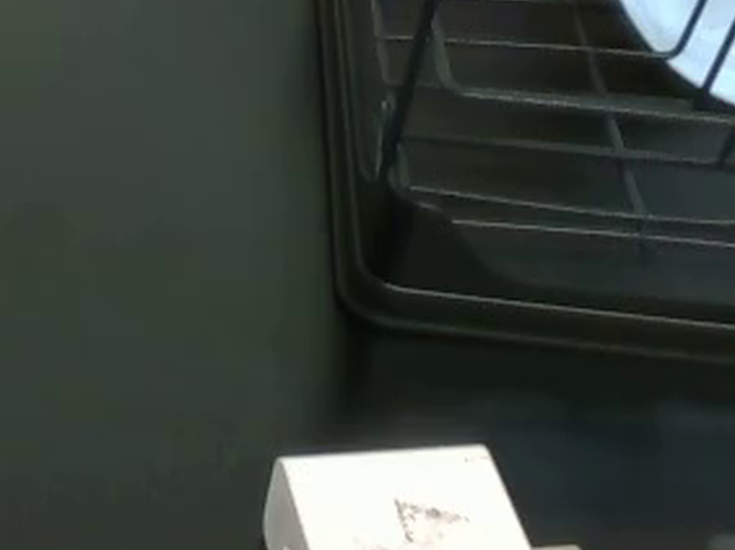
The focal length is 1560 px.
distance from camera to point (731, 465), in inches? 17.7 inches
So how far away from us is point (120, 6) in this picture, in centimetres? 58.4 centimetres
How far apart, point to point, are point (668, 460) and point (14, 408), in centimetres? 18.0 centimetres
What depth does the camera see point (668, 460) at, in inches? 17.6 inches
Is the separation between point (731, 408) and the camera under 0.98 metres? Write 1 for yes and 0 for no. 1
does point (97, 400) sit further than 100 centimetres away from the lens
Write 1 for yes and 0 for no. 0
